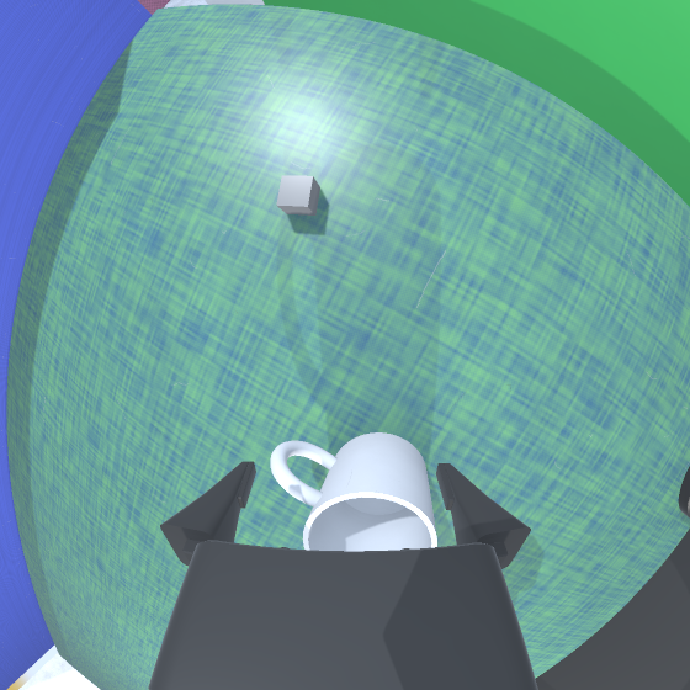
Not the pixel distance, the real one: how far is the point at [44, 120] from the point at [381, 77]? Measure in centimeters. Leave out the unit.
40.9

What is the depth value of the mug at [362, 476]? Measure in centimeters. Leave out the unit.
16.7

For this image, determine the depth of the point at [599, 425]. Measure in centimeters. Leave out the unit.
20.3

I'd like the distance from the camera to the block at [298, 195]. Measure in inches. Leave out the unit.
7.8

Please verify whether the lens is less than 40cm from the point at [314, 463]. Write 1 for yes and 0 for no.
1

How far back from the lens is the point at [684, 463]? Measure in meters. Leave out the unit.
0.189

